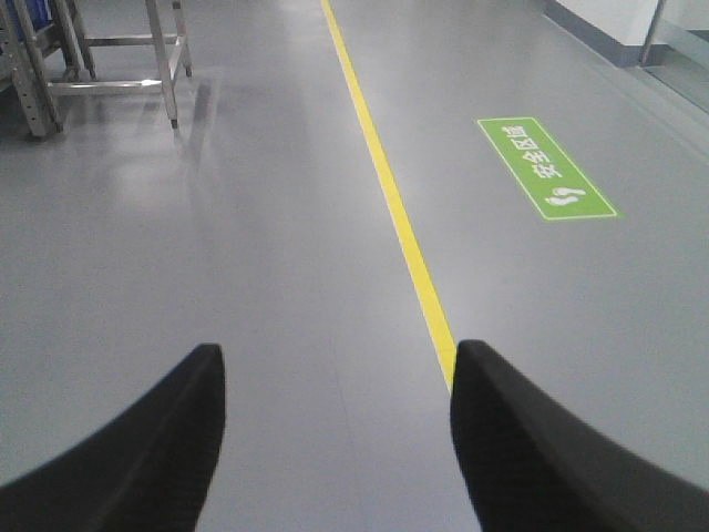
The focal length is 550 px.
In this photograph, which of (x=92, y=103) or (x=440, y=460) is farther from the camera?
(x=92, y=103)

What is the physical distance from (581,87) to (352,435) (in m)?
2.26

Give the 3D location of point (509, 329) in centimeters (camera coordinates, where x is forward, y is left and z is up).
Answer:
(146.1, -44.5, -23.5)

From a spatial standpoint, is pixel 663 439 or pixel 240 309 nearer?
pixel 663 439

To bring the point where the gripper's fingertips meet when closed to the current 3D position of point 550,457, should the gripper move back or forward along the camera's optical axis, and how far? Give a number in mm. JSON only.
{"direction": "back", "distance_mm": 44}

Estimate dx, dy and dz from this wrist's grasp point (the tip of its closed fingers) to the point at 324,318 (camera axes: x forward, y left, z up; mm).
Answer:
(1354, 48, -178)

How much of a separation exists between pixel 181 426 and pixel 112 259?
5.553ft

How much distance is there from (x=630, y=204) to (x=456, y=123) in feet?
2.58

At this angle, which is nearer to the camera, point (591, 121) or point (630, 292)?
point (630, 292)

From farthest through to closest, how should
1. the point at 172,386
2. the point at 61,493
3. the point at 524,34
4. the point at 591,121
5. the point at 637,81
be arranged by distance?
the point at 524,34
the point at 637,81
the point at 591,121
the point at 172,386
the point at 61,493

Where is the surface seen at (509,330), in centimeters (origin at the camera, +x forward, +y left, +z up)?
(145.7, -44.4, -23.7)

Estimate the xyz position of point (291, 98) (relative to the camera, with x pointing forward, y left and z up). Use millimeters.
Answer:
(2562, 233, 671)

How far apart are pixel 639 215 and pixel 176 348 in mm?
1560

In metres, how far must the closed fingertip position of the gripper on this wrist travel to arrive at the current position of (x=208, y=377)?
0.03

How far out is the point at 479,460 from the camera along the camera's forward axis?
0.341ft

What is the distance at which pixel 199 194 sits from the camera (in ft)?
6.32

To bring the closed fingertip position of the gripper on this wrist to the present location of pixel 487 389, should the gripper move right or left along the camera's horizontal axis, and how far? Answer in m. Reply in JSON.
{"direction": "right", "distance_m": 0.026}

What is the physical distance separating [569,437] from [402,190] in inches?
75.18

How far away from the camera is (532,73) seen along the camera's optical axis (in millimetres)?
2852

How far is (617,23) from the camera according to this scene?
2.96m

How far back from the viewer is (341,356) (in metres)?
1.38

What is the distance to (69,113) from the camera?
238.6 cm

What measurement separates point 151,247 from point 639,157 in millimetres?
1875

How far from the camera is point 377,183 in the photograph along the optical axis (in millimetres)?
2000

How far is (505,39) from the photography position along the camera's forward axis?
10.680 feet

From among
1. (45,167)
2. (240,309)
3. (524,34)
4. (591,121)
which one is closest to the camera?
(240,309)

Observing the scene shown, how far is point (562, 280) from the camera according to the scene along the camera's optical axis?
161.4 cm
